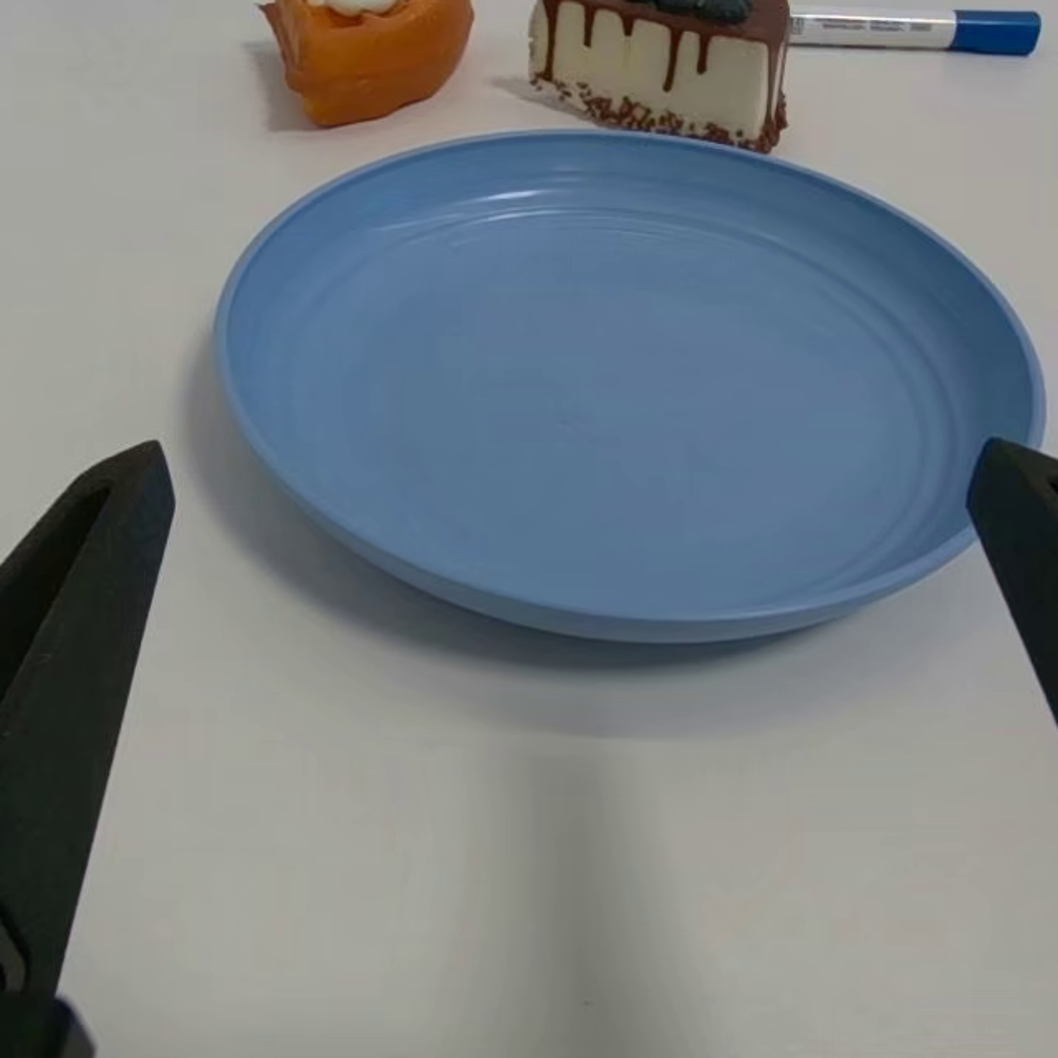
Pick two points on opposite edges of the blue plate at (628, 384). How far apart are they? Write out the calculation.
Physical size ≈ 18.9 cm
Edges: (212, 348), (1043, 427)
Size in the image = √((1043 - 212)² + (427 - 348)²) = 835 px
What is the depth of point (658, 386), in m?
0.281
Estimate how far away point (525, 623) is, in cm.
20.6
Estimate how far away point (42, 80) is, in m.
0.420
